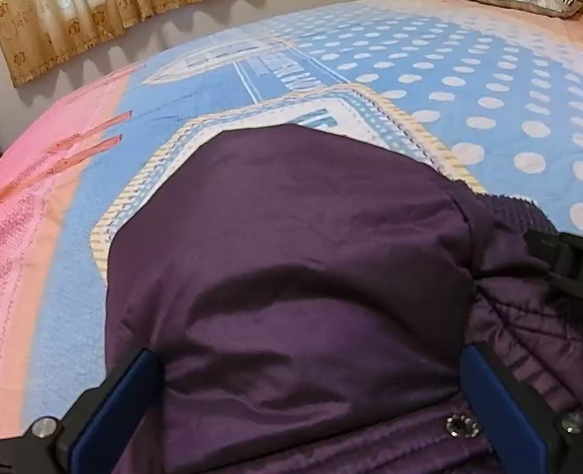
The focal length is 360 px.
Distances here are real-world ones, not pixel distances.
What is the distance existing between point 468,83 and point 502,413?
51.4cm

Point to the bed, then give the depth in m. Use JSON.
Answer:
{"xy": [522, 128], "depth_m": 0.353}

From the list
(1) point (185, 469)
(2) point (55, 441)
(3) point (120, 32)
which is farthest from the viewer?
(3) point (120, 32)

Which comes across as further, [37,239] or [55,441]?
[37,239]

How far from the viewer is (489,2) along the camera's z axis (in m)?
0.88

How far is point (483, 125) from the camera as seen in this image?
0.37 metres

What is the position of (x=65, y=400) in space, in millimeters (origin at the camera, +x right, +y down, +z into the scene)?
(-177, 125, 218)

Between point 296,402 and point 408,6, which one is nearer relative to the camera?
point 296,402

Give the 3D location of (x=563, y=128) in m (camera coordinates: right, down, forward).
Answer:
(0.341, -0.140, 0.343)

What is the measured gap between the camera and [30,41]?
1.36 meters

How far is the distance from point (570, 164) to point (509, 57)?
0.36m

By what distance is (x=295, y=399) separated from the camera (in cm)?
10.2

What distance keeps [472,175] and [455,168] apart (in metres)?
0.02

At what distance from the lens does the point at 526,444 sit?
0.06 meters

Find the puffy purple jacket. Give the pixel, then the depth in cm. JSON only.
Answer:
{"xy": [293, 293], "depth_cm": 11.7}

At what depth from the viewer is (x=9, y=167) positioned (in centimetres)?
65.2

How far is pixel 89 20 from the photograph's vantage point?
1.43 m

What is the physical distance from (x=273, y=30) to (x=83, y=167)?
0.68m

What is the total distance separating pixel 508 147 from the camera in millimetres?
332
